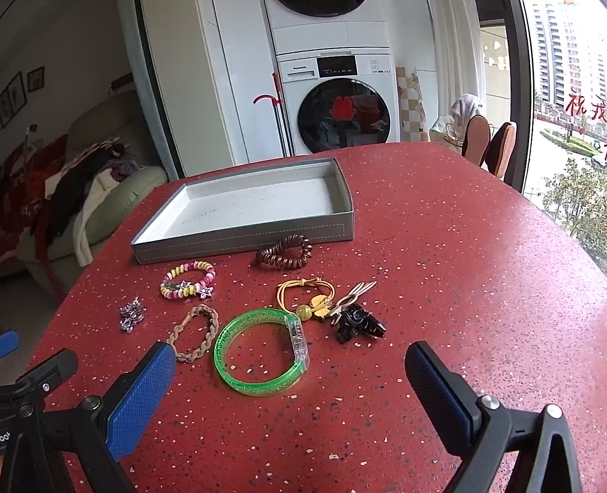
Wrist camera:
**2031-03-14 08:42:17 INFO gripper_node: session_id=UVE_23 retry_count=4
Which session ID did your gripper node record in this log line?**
The session ID recorded is UVE_23.

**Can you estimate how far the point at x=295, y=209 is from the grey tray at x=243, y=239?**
About 10.6 cm.

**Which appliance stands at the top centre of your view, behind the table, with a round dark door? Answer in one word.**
Washer

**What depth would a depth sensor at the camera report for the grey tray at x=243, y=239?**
Depth: 30.9 cm.

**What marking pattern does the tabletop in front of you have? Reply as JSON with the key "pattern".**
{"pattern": "speckled"}

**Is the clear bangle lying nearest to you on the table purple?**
No, the bangle nearest to me is green.

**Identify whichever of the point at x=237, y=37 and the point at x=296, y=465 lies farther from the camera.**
I'd go with the point at x=237, y=37.

